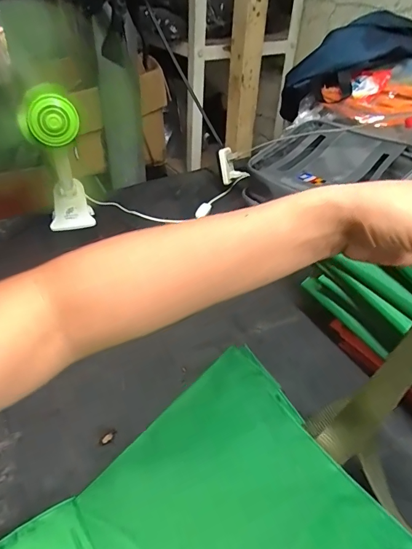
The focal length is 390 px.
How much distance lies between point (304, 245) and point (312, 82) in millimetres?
761

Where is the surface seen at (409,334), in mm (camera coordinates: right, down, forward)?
(135, 40, 269)

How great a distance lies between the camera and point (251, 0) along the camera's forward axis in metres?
0.998

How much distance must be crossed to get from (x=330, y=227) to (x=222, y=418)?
0.195m

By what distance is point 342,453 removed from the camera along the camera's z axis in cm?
30.6

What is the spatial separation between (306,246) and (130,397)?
1.120 ft

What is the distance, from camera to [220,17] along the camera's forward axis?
1190 millimetres

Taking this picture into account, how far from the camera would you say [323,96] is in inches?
33.95

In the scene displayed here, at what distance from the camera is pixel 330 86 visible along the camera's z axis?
86.5cm

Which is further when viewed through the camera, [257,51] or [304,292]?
[257,51]

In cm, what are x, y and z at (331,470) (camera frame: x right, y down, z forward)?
(9.4, 14.8, 30.6)

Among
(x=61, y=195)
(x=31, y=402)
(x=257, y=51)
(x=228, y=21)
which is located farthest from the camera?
(x=228, y=21)

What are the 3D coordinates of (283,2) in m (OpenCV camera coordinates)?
(0.260, -0.915, 1.308)

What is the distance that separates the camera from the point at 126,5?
0.785 metres

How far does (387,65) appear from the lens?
33.68 inches

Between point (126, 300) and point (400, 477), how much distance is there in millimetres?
395

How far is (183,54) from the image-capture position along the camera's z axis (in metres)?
1.230

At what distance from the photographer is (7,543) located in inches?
14.11

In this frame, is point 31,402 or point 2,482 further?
point 31,402

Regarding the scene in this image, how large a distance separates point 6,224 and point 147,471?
1.991 ft

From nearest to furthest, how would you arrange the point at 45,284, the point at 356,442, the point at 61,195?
the point at 45,284, the point at 356,442, the point at 61,195

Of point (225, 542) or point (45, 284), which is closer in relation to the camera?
point (45, 284)

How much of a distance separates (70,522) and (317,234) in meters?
0.356
